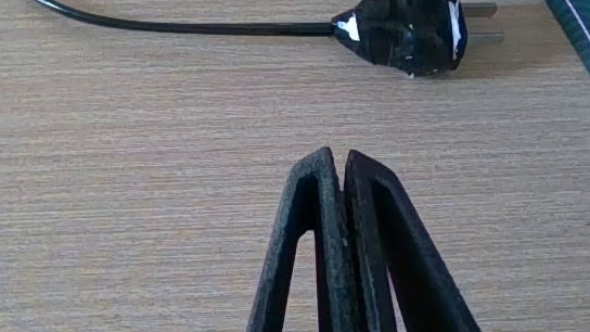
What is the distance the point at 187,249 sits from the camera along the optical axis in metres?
0.23

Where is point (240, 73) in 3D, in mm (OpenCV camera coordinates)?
(-21, -35, 266)

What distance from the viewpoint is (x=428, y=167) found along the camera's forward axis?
256 mm

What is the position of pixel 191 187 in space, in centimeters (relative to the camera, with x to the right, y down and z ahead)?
(-3.7, 0.8, 24.3)

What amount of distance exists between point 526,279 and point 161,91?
14.6cm

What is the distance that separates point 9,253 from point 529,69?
0.20m

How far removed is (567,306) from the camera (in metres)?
0.24

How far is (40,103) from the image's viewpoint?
0.25 m

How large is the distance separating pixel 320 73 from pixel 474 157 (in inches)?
2.59

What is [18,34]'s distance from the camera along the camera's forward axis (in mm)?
265

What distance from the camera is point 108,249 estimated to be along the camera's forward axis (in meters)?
0.23

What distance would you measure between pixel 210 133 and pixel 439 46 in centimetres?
9.0

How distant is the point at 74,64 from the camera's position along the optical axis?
261mm

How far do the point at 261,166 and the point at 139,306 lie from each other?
2.55 inches

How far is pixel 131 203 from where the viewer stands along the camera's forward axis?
0.781ft

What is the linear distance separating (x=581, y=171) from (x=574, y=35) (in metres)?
0.06

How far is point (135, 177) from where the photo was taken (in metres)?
0.24

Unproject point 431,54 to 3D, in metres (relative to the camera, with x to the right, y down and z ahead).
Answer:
(0.049, -0.041, 0.260)
